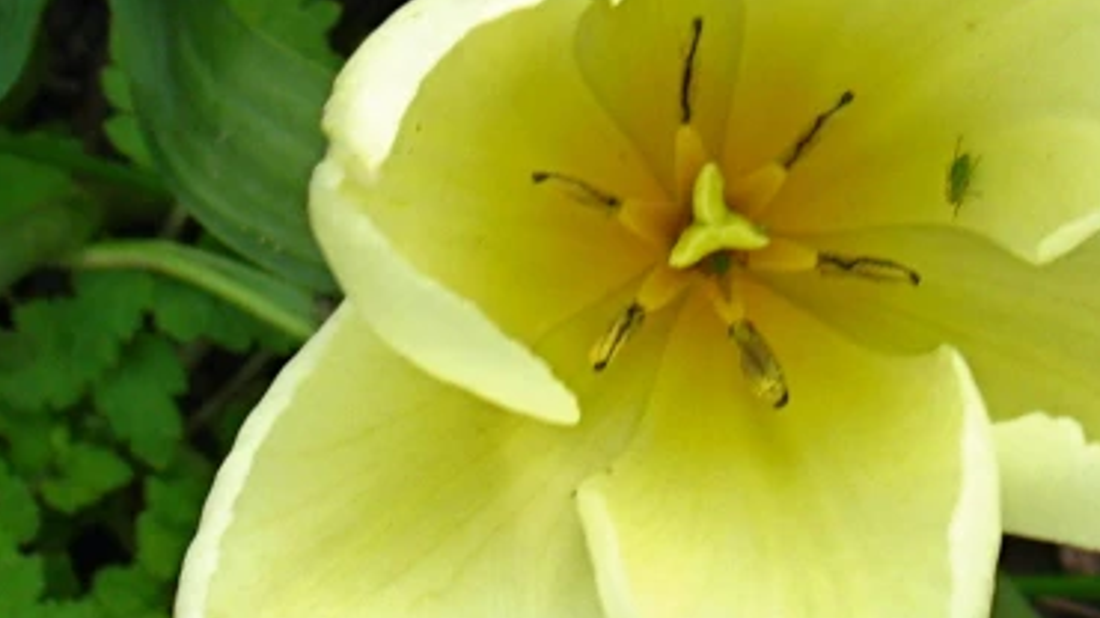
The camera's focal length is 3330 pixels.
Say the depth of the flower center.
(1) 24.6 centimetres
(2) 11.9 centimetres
(1)

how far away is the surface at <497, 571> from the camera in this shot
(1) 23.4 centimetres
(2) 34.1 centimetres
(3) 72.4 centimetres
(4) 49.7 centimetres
(1)

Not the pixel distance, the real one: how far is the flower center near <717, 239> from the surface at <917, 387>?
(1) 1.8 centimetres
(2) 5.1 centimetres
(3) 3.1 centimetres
(1)

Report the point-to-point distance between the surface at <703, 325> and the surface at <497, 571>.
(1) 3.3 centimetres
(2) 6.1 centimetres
(1)

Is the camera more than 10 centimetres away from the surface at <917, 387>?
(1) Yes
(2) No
(1)

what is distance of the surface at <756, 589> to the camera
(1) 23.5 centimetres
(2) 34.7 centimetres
(1)

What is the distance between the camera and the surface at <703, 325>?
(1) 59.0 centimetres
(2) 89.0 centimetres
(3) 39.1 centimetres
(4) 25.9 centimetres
(4)

